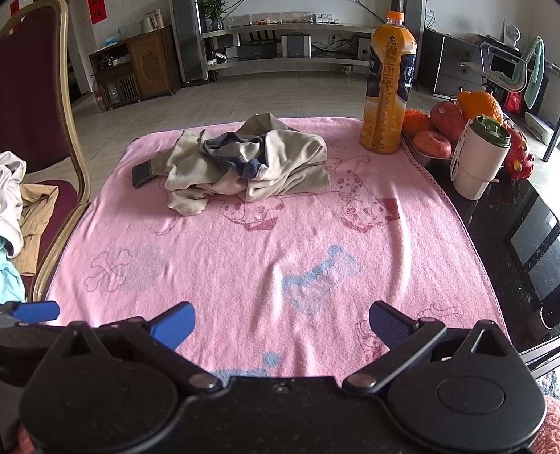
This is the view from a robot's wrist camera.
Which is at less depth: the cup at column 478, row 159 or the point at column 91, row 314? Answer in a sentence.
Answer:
That's the point at column 91, row 314.
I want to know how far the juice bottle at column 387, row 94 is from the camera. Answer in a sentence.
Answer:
The camera is 0.444 meters from the juice bottle at column 387, row 94.
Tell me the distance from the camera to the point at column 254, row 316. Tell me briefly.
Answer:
Depth: 0.315 meters.
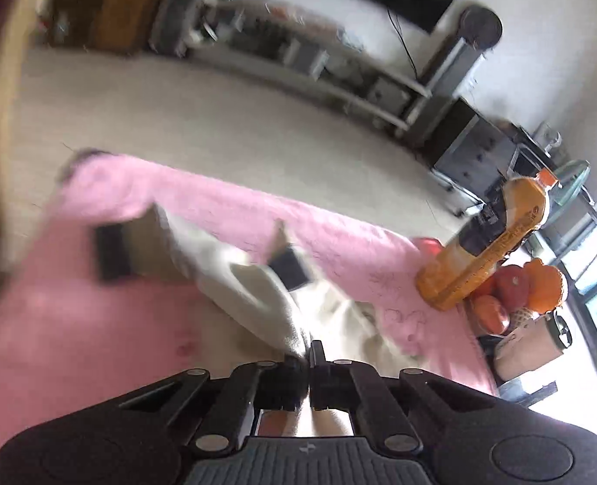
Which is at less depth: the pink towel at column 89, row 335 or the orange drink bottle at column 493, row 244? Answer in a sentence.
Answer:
That's the pink towel.
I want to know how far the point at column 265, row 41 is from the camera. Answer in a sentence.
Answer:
The camera is 1.953 meters from the point at column 265, row 41.
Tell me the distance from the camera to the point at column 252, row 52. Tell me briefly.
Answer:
Depth: 1.986 meters.
